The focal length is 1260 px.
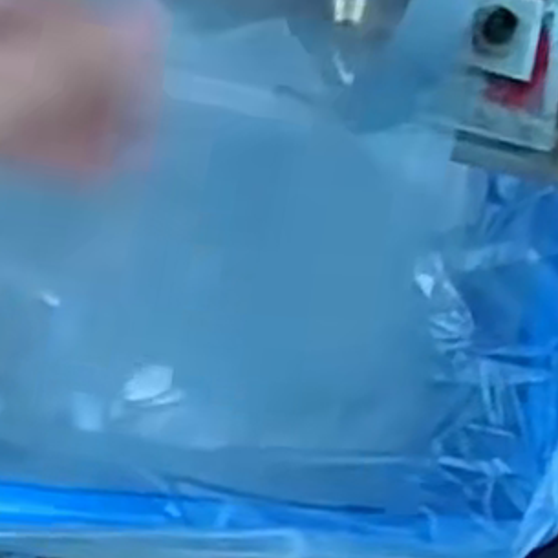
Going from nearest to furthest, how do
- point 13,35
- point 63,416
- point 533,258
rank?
1. point 13,35
2. point 533,258
3. point 63,416

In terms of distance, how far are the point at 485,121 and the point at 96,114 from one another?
0.140 meters

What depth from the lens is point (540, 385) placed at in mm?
576

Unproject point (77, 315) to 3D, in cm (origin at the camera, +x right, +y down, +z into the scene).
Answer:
(-12.1, 2.2, 75.8)

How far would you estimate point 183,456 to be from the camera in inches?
26.61

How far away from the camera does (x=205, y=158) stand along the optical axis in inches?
29.10

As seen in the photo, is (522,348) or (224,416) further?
(224,416)

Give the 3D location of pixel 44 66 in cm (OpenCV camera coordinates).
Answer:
(-6.6, -6.0, 35.6)

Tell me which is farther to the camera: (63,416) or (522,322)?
(63,416)

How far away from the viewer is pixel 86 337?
0.757 metres

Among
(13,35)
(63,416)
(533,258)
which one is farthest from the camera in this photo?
(63,416)

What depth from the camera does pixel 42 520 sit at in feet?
1.759

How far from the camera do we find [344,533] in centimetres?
53.9

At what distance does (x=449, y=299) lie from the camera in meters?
0.577

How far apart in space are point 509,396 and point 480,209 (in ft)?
0.288

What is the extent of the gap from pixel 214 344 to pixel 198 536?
0.222m

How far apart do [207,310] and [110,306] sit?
6.0 cm

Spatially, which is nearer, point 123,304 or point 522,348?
point 522,348

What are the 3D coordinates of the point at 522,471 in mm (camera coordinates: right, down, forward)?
(110, 87, 567)

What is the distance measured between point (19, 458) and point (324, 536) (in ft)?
0.509

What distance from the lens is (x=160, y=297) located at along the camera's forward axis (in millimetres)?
750

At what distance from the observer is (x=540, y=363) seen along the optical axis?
22.73 inches

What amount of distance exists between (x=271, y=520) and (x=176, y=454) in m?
0.150
